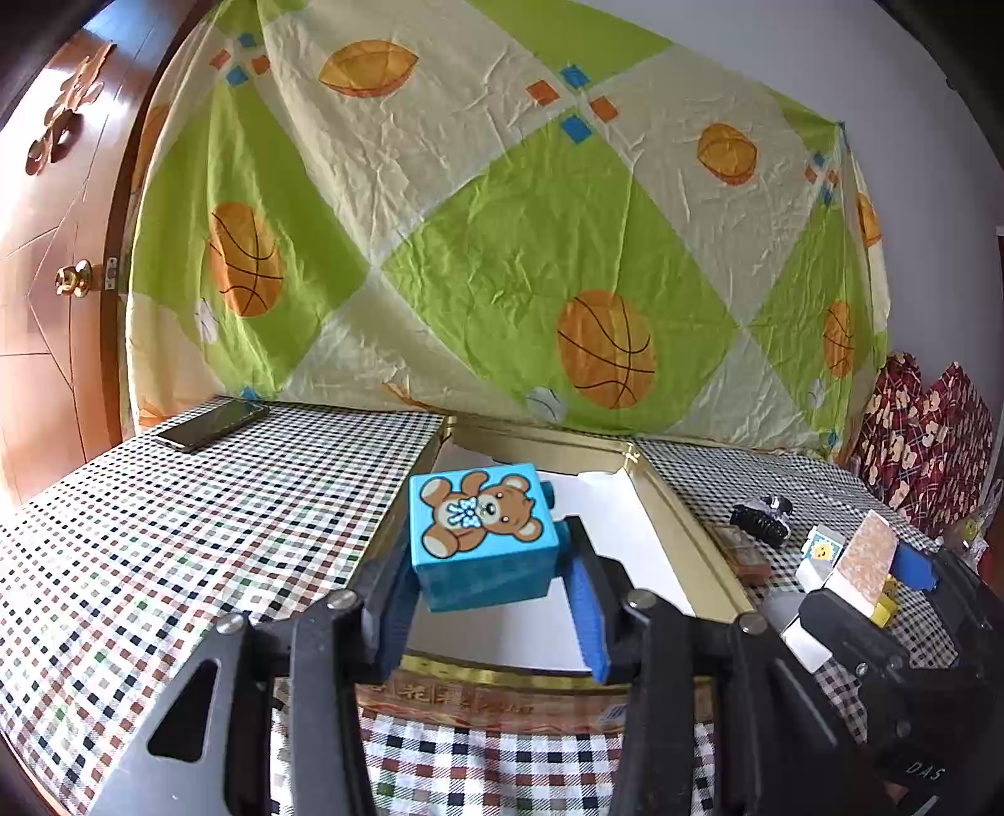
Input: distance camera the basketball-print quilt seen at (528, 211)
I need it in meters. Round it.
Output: 0.43 m
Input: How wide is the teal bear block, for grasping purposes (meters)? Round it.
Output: 0.04 m
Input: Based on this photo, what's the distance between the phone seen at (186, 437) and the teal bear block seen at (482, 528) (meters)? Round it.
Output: 0.40 m
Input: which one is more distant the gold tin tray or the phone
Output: the phone
